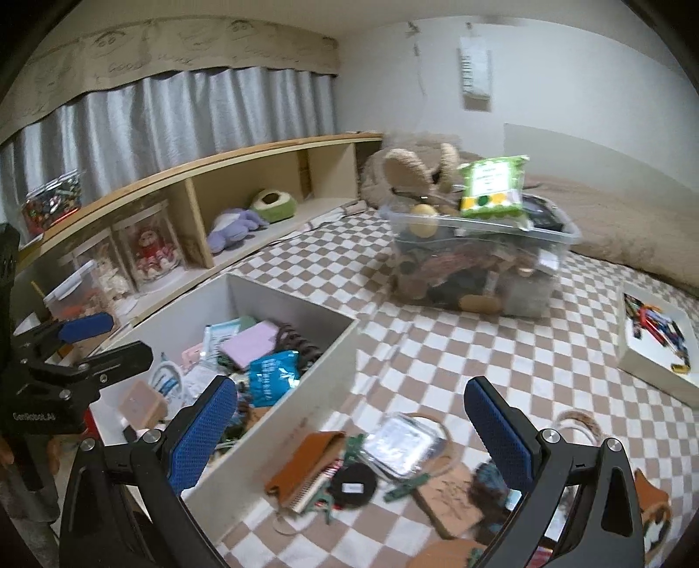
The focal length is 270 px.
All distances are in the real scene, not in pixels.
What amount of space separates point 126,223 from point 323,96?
1.160 m

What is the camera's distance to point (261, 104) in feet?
2.822

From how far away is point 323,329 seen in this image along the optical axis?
1.167 feet

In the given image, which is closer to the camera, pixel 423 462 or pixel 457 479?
pixel 457 479

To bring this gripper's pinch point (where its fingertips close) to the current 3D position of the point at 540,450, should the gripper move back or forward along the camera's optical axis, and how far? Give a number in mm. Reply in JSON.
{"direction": "back", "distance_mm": 72}

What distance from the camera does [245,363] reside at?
1.082 feet

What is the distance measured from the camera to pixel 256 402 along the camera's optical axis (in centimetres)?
28.0

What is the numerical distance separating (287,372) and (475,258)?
362 mm

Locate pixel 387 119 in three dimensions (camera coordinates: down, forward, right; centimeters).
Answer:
(-90.3, 112.4, 17.6)

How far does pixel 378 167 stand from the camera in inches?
39.41

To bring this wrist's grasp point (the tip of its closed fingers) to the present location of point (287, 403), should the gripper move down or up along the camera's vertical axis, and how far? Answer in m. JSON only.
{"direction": "down", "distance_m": 0.057}

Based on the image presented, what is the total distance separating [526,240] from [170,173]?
733 millimetres

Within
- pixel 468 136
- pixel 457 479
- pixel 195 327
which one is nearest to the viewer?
pixel 457 479

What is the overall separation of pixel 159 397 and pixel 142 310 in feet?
1.200

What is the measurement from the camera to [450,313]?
51.2 cm

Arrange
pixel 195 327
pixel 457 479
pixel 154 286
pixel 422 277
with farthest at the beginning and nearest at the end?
pixel 154 286
pixel 422 277
pixel 195 327
pixel 457 479

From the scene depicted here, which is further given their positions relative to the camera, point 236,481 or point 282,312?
point 282,312

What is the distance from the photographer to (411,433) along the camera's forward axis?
286mm

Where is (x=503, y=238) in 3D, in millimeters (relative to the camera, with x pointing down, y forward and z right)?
(-104, 397, 257)

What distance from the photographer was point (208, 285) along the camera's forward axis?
15.69 inches

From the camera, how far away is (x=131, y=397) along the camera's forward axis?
0.254 metres

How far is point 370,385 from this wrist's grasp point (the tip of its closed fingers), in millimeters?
251

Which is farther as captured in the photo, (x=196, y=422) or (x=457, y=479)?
(x=457, y=479)

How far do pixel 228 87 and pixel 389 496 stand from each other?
124.5 cm

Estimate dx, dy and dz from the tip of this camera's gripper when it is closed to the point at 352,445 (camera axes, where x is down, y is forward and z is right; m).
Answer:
(0.128, 0.146, -0.001)

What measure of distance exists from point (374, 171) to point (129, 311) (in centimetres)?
99.7

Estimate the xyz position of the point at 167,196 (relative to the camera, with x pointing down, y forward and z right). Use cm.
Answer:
(-27.3, 55.0, -48.7)
